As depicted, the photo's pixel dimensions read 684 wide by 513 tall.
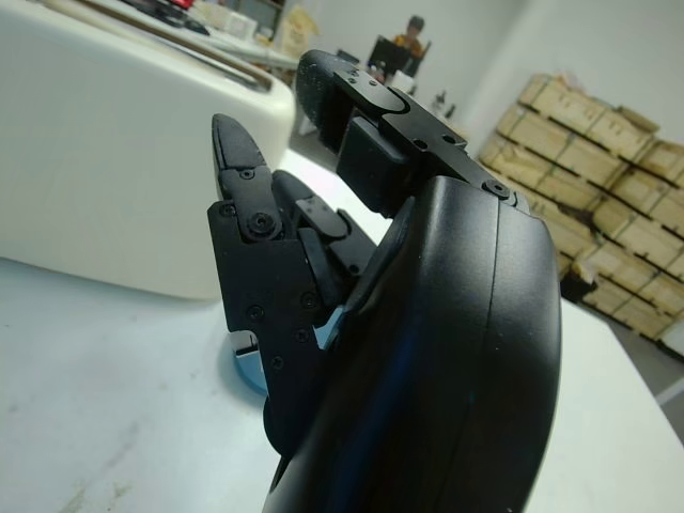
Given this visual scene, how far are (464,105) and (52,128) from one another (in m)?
4.16

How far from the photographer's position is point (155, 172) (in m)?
0.19

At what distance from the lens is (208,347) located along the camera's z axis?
0.754 ft

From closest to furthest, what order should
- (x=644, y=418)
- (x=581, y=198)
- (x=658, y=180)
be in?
(x=644, y=418) < (x=658, y=180) < (x=581, y=198)

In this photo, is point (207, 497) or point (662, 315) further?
point (662, 315)

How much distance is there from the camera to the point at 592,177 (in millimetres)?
2865

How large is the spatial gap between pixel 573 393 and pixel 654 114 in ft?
12.20

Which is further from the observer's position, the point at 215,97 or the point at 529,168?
the point at 529,168

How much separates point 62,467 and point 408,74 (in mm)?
3957

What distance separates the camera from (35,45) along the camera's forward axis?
143 millimetres

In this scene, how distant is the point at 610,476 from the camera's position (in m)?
0.30

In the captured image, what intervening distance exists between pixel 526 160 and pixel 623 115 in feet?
2.53

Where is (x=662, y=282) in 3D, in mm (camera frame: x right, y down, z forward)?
(2843, 274, 2675)

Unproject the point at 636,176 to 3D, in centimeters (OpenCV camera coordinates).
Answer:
(258.0, -62.2, 264.8)

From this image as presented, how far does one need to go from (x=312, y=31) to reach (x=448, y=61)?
7.508ft

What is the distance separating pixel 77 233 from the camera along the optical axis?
20.5cm

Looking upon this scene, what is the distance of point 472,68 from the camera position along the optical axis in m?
3.50

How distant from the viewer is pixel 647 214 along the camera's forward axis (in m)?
2.51

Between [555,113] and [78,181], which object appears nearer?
[78,181]

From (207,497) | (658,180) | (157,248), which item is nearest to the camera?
(207,497)

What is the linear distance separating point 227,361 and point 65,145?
0.16 metres

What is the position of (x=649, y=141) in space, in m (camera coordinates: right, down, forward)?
(2.670, -0.913, 2.609)

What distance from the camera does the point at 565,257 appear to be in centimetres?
288.9
